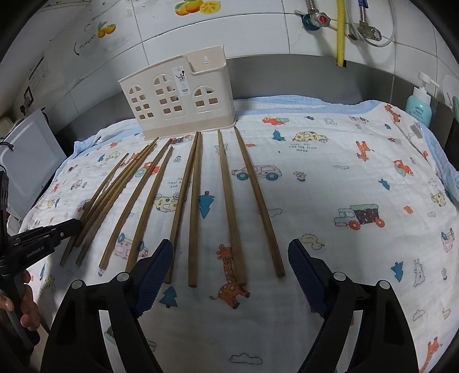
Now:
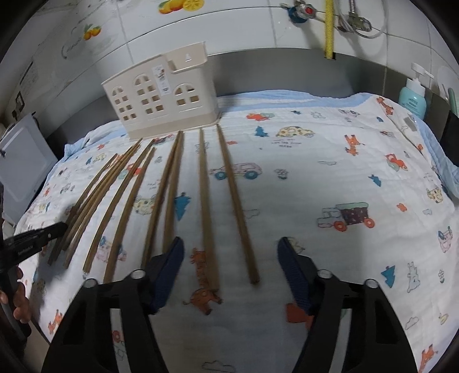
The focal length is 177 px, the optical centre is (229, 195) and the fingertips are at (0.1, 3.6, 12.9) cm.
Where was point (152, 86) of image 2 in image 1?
[171, 86]
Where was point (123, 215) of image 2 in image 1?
[144, 213]
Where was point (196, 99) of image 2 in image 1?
[214, 101]
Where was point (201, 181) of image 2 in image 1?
[224, 181]
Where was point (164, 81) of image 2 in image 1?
[184, 82]
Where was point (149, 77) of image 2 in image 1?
[168, 77]
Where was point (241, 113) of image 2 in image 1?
[256, 117]
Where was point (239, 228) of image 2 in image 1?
[264, 226]
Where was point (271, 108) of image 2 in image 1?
[285, 112]
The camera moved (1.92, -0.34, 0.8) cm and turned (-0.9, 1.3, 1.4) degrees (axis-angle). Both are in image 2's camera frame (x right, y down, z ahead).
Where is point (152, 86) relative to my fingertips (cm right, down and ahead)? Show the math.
Match in image 1: (171, 86)
Lens distortion: too large to triangulate
Estimated depth: about 21.9 cm
Right of the camera: about -12.0 cm
Down from the camera: about -17.0 cm
From the fingertips = (right, down, depth) - fingertips = (-12.0, -17.0, 21.9) - (0.1, 3.6, 12.9) = (-12.1, -20.6, 9.0) cm
If I closed now, would that point be between the fingertips? no
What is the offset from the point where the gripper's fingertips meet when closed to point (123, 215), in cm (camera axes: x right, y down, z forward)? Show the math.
Match in image 1: (144, 213)
Lens distortion: too large to triangulate
Estimated depth: about 17.4 cm
Right of the camera: about -12.0 cm
Down from the camera: about 2.4 cm
From the fingertips = (right, down, depth) - fingertips = (-12.0, 2.4, 17.4) - (0.1, 3.6, 12.9) = (-12.1, -1.2, 4.5) cm
If I closed now, would that point be between the fingertips? no
